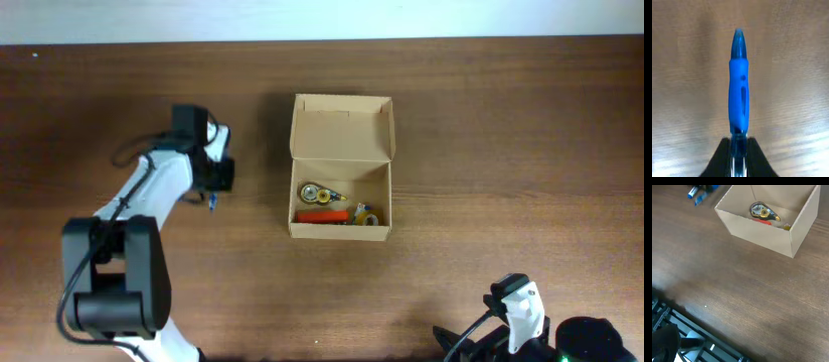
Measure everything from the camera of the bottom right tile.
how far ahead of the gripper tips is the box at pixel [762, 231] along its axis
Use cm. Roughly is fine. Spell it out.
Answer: Twenty-seven centimetres
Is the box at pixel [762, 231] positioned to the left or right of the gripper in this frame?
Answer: Right
